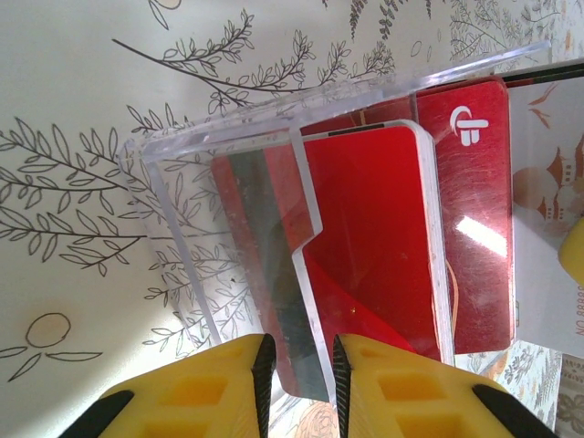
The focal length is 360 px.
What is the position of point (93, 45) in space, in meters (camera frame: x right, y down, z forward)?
(-0.047, -0.040, 0.081)

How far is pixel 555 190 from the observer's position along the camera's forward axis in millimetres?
106

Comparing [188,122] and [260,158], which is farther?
[188,122]

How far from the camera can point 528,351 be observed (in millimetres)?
393

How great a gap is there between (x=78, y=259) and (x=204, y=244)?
33mm

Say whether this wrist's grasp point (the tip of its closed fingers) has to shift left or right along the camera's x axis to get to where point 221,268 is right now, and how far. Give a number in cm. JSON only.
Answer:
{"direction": "left", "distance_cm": 2.5}

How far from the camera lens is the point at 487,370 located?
0.985 ft

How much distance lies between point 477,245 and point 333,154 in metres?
0.060

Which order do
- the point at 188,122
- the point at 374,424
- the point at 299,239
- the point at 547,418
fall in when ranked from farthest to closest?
the point at 547,418
the point at 188,122
the point at 299,239
the point at 374,424

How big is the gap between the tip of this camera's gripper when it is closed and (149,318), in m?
0.043

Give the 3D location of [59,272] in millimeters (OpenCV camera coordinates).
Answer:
(-54, 12, 81)

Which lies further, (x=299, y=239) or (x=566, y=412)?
(x=566, y=412)

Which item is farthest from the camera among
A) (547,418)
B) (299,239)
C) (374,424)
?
(547,418)

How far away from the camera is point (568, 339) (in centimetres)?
12.4

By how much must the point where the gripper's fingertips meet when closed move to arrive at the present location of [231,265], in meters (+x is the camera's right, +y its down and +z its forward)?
(-0.022, -0.020, 0.019)

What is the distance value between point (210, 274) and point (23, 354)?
0.157 feet

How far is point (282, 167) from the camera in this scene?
0.072 m

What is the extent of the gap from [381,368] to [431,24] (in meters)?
0.181

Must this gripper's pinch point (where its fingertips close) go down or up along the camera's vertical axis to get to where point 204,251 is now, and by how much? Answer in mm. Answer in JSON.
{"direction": "up", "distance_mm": 25}

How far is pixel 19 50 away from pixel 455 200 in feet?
0.365

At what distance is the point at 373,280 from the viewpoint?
0.084m

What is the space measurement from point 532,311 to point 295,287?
3.77 inches

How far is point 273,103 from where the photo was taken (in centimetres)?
11.8

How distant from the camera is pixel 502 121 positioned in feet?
0.304

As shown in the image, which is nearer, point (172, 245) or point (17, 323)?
point (17, 323)

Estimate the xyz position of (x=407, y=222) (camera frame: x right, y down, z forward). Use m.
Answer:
(0.025, 0.001, 0.079)

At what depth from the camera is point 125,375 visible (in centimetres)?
9.4
